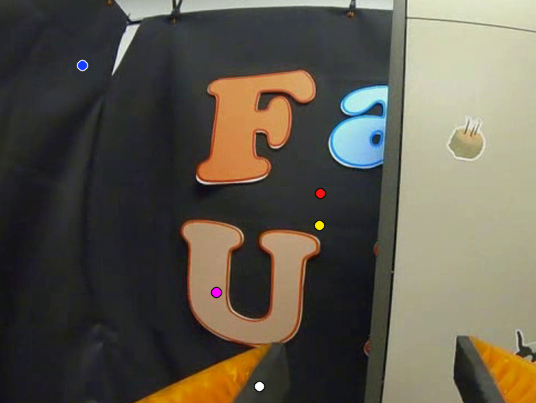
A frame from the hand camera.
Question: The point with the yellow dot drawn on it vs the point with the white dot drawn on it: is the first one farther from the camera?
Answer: Yes

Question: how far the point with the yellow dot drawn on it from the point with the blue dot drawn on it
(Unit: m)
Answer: The actual distance between the point with the yellow dot drawn on it and the point with the blue dot drawn on it is close to 0.751 m.

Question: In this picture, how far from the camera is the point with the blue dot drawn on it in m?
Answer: Judging by eye, the point with the blue dot drawn on it is 0.769 m from the camera.

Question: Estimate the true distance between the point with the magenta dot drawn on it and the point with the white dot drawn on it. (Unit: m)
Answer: The Euclidean distance from the point with the magenta dot drawn on it to the point with the white dot drawn on it measures 0.721 m.

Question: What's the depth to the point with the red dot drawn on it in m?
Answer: Measured from the camera, the point with the red dot drawn on it is 0.770 m away.

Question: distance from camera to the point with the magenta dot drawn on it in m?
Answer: From the lens, the point with the magenta dot drawn on it is about 0.808 m away.

